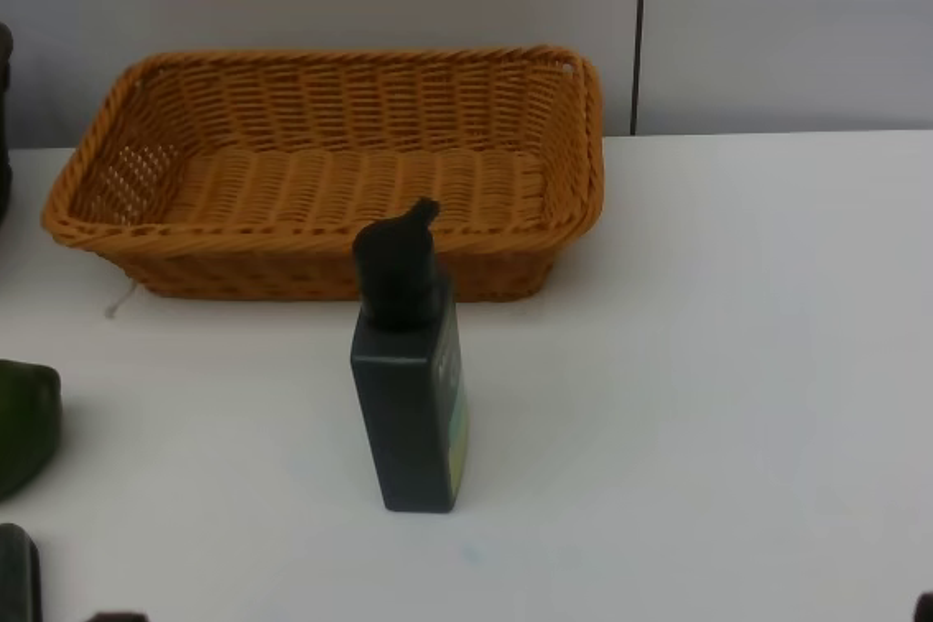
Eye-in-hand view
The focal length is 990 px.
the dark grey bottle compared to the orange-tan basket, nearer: the dark grey bottle
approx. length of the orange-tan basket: 30.0 centimetres
